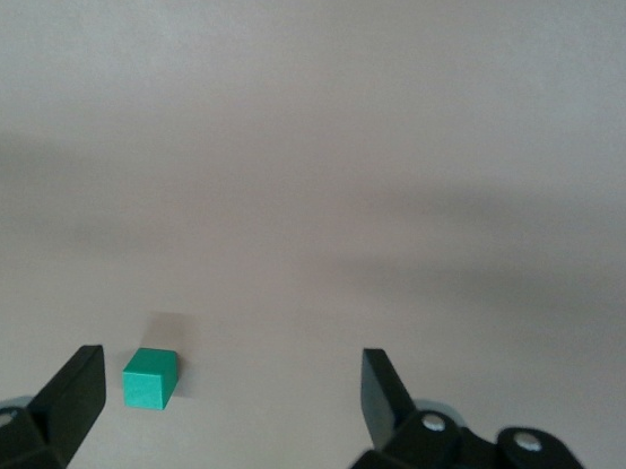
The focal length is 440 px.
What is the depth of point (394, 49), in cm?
43.1
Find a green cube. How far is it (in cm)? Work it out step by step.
Pixel: (149, 373)
Edges: (146, 407), (153, 350)
Size in pixels = √((153 − 146)² + (407 − 350)²) = 57 px
True size ≈ 6.5 cm
Depth = focal length × true size / size in pixels = 440 × 6.5 / 57 = 50.2 cm
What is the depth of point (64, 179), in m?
0.508
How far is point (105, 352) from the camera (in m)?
0.561
